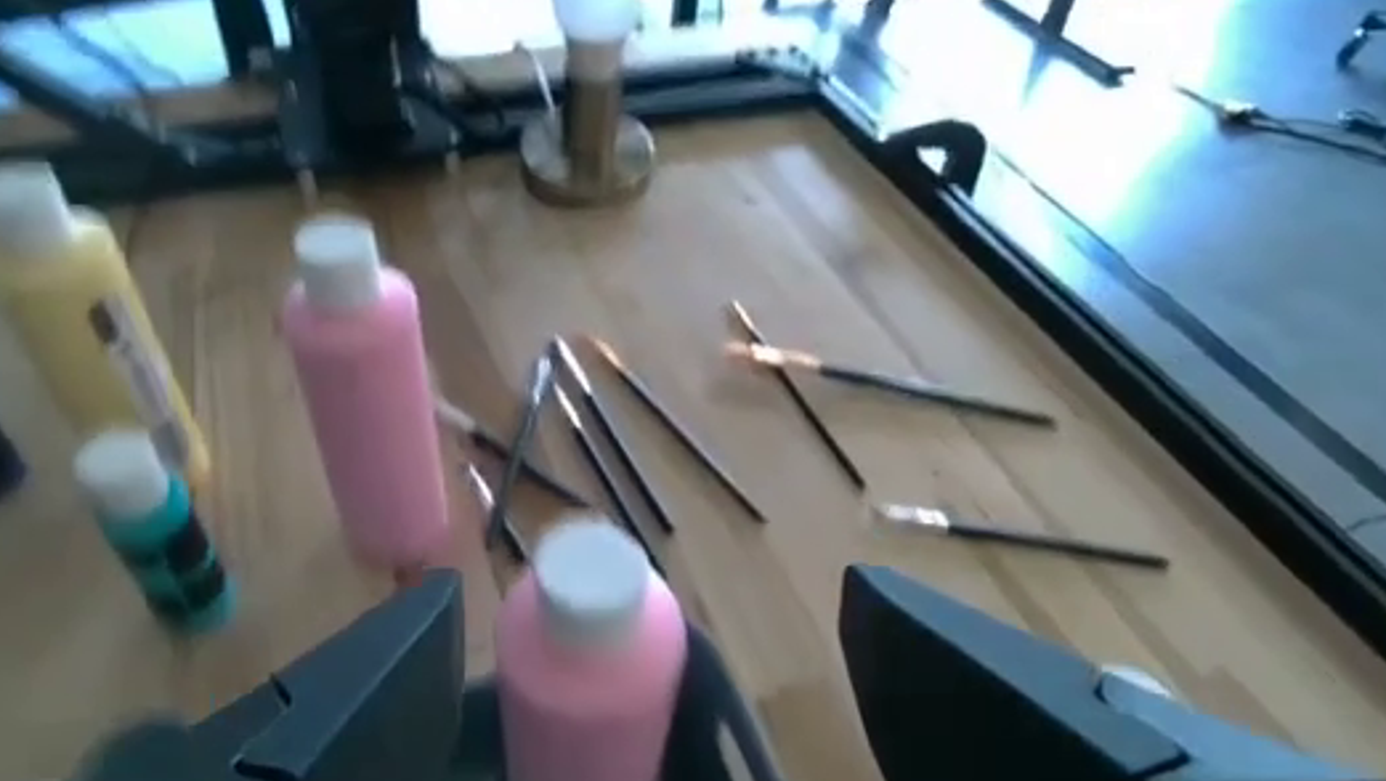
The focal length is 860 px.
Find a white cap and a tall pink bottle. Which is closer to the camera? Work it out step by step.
White cap: pixel (120, 466), depth ≈ 30.8 cm
Tall pink bottle: pixel (590, 636), depth ≈ 19.9 cm
Comparison: 19.9 < 30.8
Answer: tall pink bottle
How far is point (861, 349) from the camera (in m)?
0.511
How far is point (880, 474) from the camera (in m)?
0.443
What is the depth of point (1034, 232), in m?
2.094
